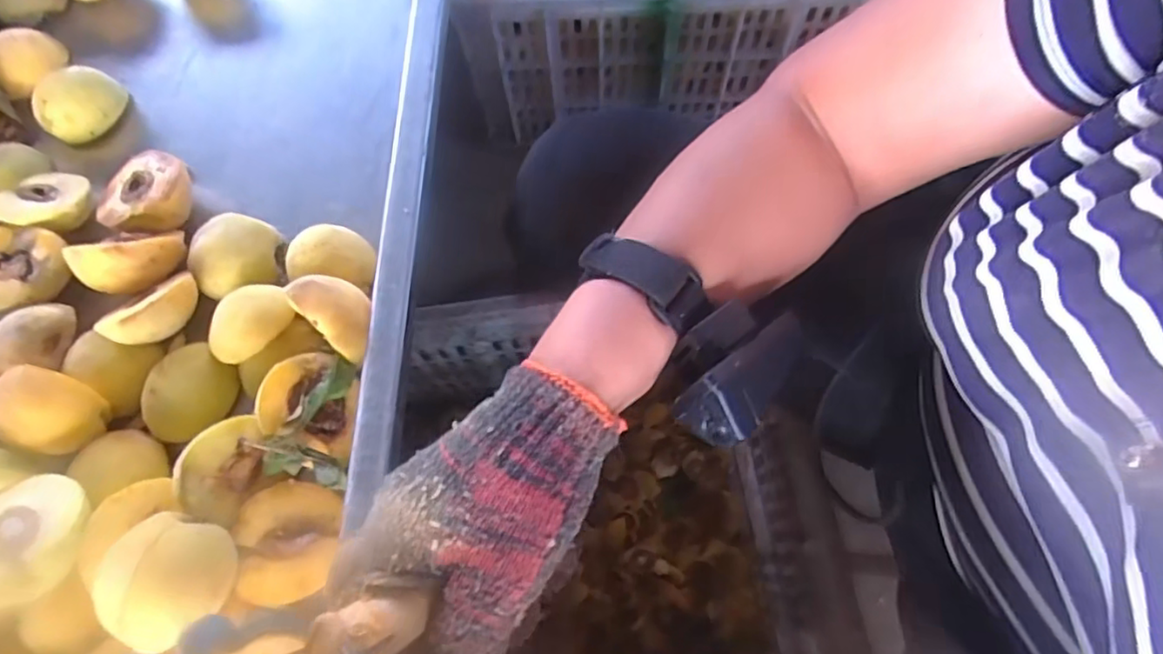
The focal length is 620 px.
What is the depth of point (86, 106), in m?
0.457
